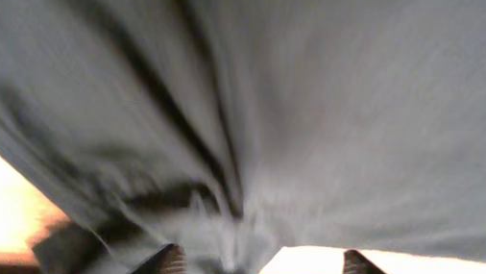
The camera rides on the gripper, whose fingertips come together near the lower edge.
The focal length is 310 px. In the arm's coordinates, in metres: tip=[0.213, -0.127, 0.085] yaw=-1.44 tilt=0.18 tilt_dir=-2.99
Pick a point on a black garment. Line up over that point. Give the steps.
Black garment: pixel (239, 117)
Spot straight below the gripper: (263, 110)
Error right in the picture ≈ -0.013 m
Error up in the picture ≈ -0.004 m
Picture right, in the arm's axes = (cos(yaw), sin(yaw)) = (cos(-1.44), sin(-1.44)) = (0.130, -0.991)
Picture up, in the arm's axes = (-sin(yaw), cos(yaw)) = (0.991, 0.130)
Move = error right × picture right + error up × picture up = -0.013 × (0.130, -0.991) + (-0.004) × (0.991, 0.130) = (-0.006, 0.012) m
New position = tip + move = (0.213, -0.127) + (-0.006, 0.012) = (0.207, -0.115) m
Distance to move = √((-0.006)² + 0.012²) = 0.013 m
Already lined up (within 0.02 m)? 0.013 < 0.02, so yes
